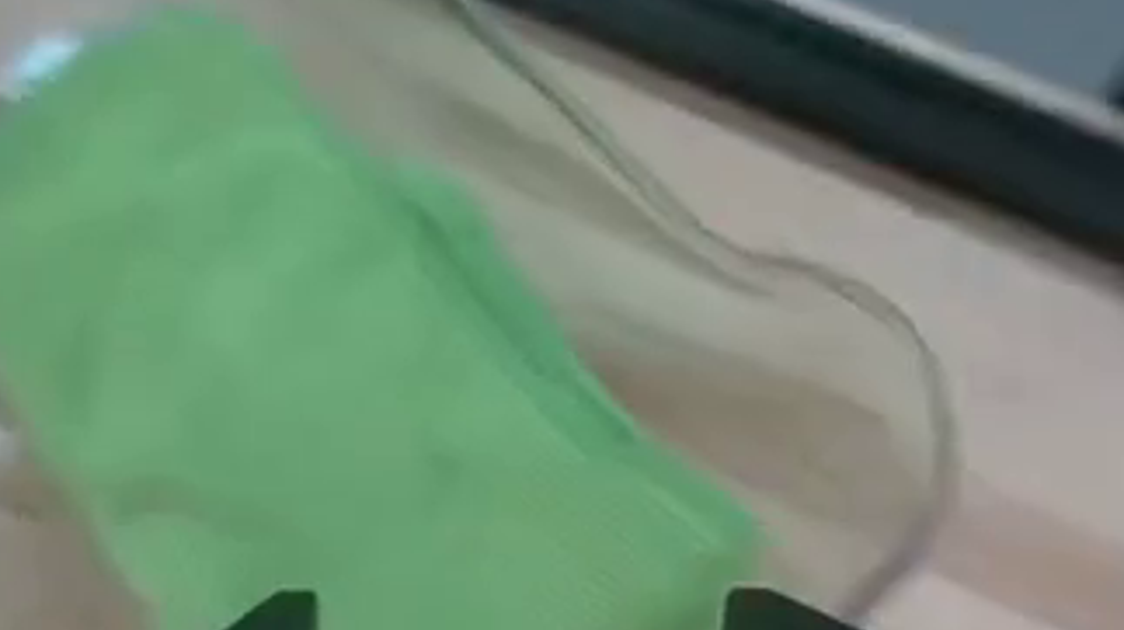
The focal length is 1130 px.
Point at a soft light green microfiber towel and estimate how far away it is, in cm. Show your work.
Location: (321, 422)
Opposite edges: (127, 575), (517, 272)
Size in pixels = sqrt((517 - 127)**2 + (575 - 272)**2) = 494 px
True size ~ 11.7 cm
Depth = focal length * true size / size in pixels = 1130 * 11.7 / 494 = 26.8 cm
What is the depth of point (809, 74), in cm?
28.8
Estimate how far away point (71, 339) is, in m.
0.254
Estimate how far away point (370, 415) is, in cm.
25.7
